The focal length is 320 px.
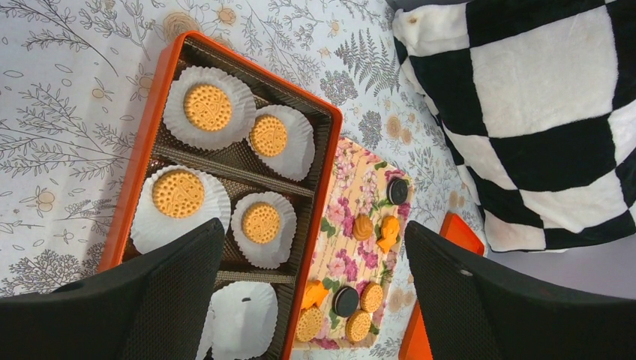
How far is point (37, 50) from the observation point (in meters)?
0.254

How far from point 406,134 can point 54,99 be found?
49.4 cm

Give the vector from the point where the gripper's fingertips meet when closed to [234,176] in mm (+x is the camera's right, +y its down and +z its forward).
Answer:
(-88, -26, 193)

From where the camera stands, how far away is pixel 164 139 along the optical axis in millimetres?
308

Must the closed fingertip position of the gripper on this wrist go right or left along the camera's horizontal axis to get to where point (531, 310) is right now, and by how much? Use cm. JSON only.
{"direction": "right", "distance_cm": 4.3}

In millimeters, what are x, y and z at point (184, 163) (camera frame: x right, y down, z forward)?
(-131, -19, 311)

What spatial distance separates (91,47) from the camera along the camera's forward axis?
276mm

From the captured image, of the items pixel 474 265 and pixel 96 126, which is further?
pixel 96 126

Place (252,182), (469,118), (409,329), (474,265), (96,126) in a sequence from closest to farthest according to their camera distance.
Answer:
(474,265) < (96,126) < (252,182) < (469,118) < (409,329)

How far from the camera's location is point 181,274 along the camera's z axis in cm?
10.2

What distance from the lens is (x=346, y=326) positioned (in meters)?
0.501

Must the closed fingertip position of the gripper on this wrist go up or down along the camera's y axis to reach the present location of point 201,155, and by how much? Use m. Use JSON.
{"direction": "up", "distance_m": 0.048}

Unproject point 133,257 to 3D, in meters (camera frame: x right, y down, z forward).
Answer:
(-0.175, 0.069, 0.299)

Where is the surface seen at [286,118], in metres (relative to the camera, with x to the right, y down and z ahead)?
(-0.041, -0.080, 0.396)

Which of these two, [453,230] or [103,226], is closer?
[103,226]

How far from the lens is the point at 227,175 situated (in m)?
0.339

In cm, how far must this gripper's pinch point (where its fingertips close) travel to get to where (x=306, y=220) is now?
24.5

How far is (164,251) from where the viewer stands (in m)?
0.103

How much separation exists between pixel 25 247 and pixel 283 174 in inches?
9.58

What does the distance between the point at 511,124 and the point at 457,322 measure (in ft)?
1.596

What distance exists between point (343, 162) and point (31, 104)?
349mm

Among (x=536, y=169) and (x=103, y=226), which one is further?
(x=536, y=169)

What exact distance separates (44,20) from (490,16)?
51.0cm

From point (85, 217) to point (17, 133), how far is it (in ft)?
0.268

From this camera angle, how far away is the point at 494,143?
0.534 meters

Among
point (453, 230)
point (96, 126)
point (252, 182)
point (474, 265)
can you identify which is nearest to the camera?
point (474, 265)

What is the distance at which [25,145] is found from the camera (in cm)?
25.3
